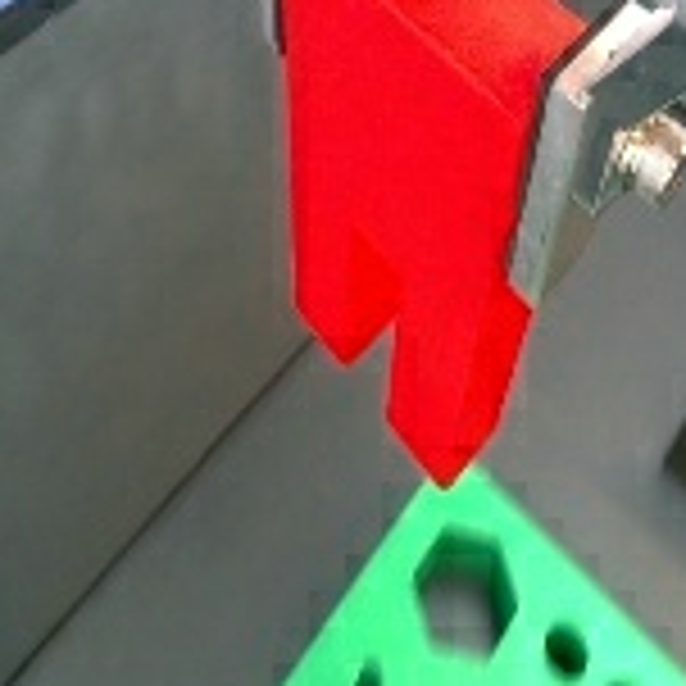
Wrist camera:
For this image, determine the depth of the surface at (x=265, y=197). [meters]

0.46 meters

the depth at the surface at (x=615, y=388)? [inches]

18 inches

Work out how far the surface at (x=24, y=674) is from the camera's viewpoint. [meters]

0.40 meters

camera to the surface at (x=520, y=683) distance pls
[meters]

0.34 meters

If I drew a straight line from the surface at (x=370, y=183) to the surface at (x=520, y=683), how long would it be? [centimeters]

25 centimeters

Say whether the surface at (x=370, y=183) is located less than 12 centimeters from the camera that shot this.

no

